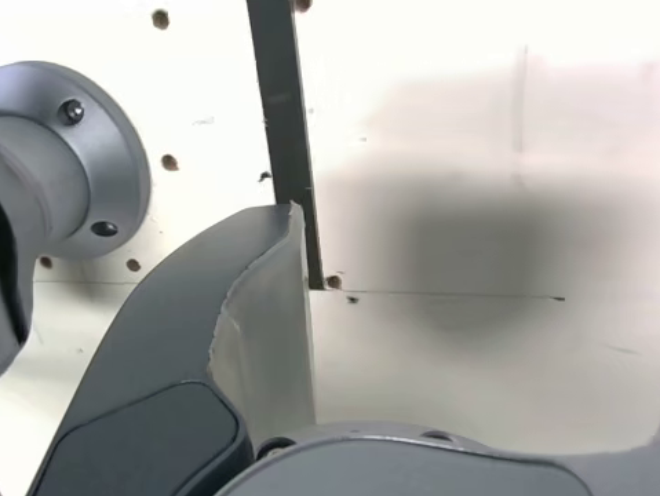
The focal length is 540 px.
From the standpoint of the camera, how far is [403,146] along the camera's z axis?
0.804 feet

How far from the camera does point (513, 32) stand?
0.713 feet

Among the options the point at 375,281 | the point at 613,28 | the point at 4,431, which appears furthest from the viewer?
the point at 4,431

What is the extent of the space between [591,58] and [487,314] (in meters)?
0.126

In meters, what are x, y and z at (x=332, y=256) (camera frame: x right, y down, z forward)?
(0.001, 0.005, 0.277)

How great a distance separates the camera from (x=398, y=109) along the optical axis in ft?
0.780

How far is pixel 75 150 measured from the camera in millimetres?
247

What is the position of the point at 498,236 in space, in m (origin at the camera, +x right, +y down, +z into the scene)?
(0.079, -0.005, 0.257)

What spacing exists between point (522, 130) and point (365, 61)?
7.3cm

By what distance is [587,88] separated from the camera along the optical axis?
222 mm

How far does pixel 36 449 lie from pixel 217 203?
27.8 cm

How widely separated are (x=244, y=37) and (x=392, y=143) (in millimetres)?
80

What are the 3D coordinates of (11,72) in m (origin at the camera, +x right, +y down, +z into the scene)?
(-0.150, -0.083, 0.244)

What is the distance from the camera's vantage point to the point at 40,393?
1.202ft

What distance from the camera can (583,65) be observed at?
21.9 cm

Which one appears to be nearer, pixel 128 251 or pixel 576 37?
pixel 576 37

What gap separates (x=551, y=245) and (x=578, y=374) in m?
0.078

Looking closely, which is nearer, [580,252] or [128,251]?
[580,252]

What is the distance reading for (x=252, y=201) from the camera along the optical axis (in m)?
0.269

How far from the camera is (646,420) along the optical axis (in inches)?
11.51

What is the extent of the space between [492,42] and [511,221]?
80mm

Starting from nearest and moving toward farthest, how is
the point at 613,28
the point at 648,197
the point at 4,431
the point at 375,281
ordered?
the point at 613,28 → the point at 648,197 → the point at 375,281 → the point at 4,431

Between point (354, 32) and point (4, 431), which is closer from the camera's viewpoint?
point (354, 32)
